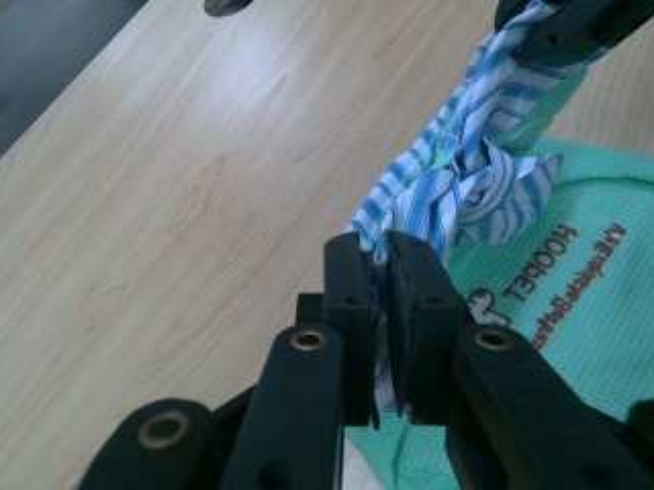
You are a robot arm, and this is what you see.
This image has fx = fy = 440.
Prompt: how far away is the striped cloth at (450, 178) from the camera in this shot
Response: 99 mm.

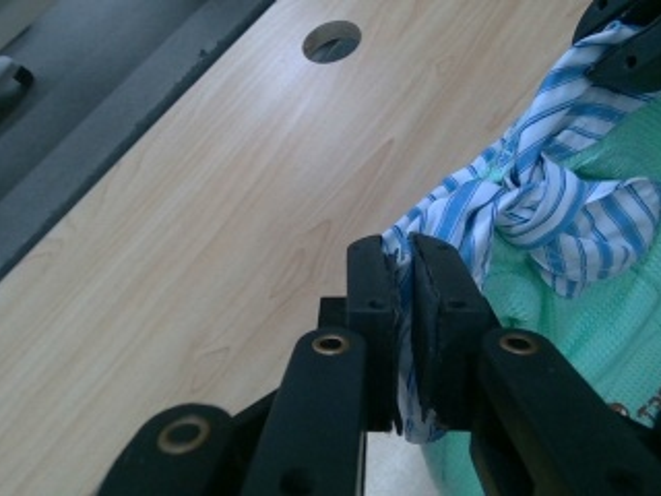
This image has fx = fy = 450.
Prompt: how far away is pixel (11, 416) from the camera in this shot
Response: 281 mm.

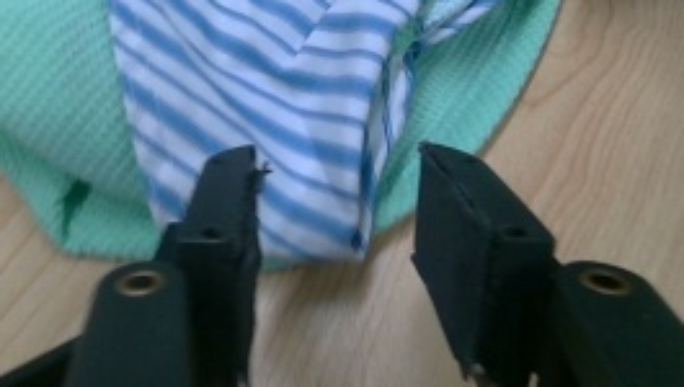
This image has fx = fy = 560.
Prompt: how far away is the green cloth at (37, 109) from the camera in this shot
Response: 125 mm.

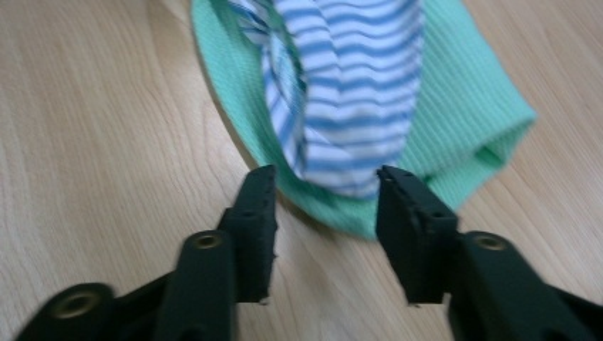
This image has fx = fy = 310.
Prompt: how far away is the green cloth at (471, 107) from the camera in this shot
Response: 128 mm.

